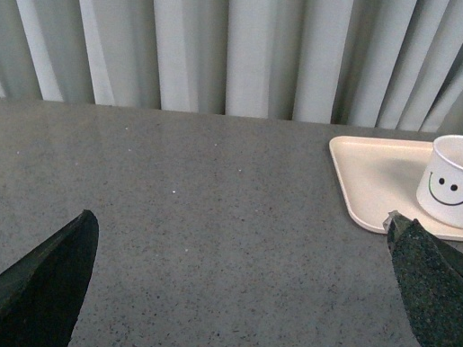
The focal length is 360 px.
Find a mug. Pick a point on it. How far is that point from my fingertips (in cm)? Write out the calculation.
Where the fingertips would meet: at (238, 224), depth ≈ 10.2 cm
Mug: at (456, 189), depth ≈ 41.3 cm
Forward = object depth − fingertip depth = 41.3 − 10.2 = 31.1 cm
Right of the fingertips ≈ 28.1 cm
Down from the fingertips ≈ 2.5 cm
Total distance = √(forward² + right² + down²) = √(31.1² + 28.1² + 2.5²) = 42.0 cm
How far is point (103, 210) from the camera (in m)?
0.454
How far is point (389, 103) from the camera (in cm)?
63.9
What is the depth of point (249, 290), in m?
0.357
